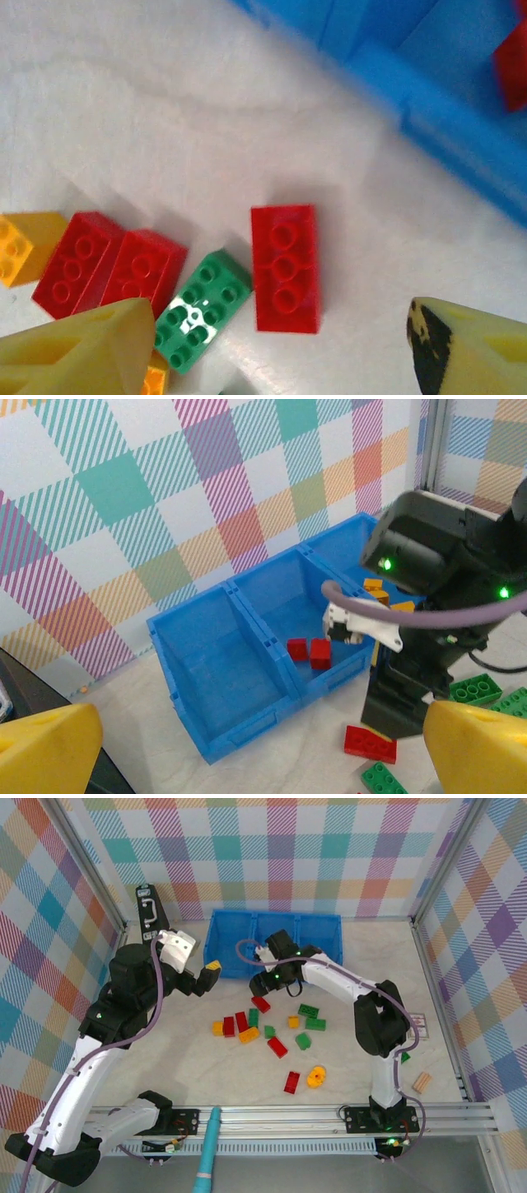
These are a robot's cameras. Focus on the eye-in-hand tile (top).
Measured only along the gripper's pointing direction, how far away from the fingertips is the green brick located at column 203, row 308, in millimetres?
about 70 millimetres
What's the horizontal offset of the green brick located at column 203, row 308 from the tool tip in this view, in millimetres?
left: 41 millimetres
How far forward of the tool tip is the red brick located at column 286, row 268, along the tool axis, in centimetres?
about 7.1 centimetres
